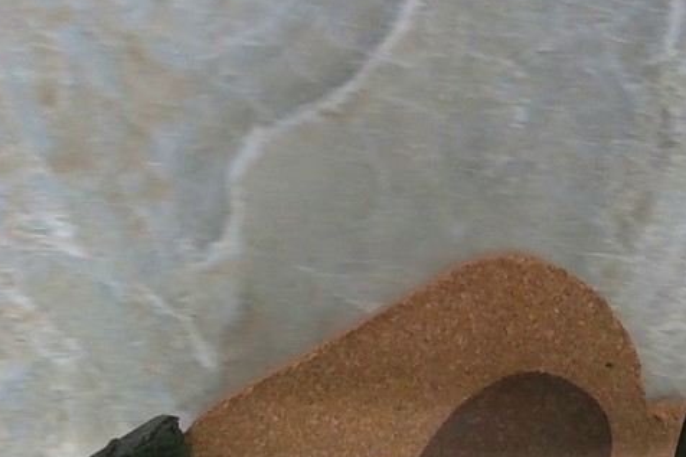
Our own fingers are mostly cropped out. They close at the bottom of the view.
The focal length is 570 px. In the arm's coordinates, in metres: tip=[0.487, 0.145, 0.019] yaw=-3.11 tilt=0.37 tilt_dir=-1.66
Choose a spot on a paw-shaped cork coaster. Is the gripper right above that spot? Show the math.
Paw-shaped cork coaster: at (444, 454)
Going straight down, the gripper lands at: (429, 421)
Offset right in the image: about 0.003 m
Offset up in the image: about -0.007 m
Image right, in the arm's axes = (cos(yaw), sin(yaw)) = (cos(-3.11), sin(-3.11)) = (-1.000, -0.032)
Image up, in the arm's axes = (-sin(yaw), cos(yaw)) = (0.032, -1.000)
Move = offset right * image right + offset up * image up = 0.003 * (-1.000, -0.032) + (-0.007) * (0.032, -1.000) = (-0.003, 0.007) m
Goal = tip + move = (0.487, 0.145) + (-0.003, 0.007) = (0.484, 0.152) m
Length of the move = sqrt((-0.003)^2 + 0.007^2) = 0.008 m
Lined up (within 0.02 m)? 0.008 < 0.02, so yes
